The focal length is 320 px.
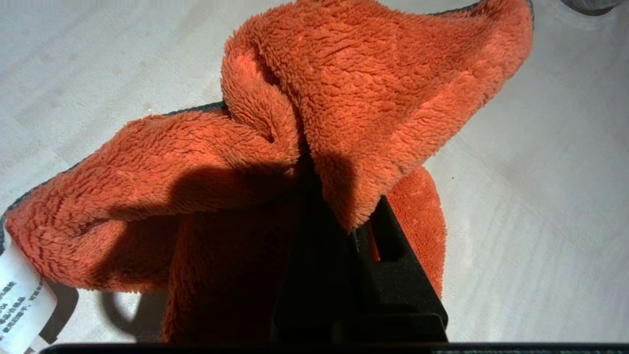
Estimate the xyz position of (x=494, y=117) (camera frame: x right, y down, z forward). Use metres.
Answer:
(0.109, -0.038, 0.192)

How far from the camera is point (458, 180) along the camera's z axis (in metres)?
0.177

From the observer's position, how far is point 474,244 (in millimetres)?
171

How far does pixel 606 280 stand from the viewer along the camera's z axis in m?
0.185

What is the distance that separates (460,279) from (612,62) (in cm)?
20.3

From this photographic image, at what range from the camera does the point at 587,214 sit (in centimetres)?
19.2

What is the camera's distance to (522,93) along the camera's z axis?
20.1cm

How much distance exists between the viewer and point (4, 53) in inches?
5.56

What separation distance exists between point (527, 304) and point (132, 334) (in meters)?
0.195

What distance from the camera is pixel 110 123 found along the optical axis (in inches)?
5.68

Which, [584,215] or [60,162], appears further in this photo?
[584,215]

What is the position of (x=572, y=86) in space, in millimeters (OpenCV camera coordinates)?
(173, -63, 212)

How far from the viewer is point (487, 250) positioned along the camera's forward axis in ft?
0.564

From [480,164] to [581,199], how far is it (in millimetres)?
73

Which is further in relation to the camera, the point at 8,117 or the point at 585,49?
the point at 585,49

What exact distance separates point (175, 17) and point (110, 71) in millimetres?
42

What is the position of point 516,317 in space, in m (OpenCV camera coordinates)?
(0.107, 0.074, 0.168)

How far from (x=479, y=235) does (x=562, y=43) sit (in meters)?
0.157

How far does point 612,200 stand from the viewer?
0.198 m

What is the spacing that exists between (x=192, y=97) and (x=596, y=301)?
250mm
